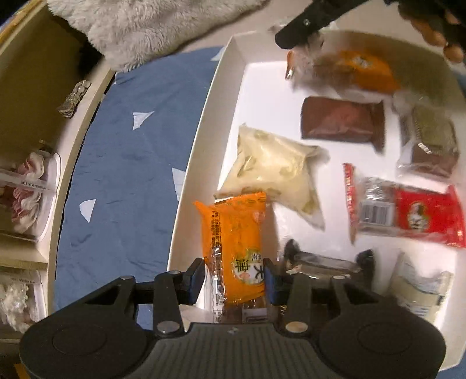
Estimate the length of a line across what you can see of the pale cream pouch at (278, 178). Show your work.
True span ≈ 5.5 cm
Opposite edges: (272, 201), (291, 139)
Span in the image = √((291 − 272)² + (201 − 139)²) = 65 px
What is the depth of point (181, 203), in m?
0.176
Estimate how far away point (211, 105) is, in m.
0.195
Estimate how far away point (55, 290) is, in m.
0.275
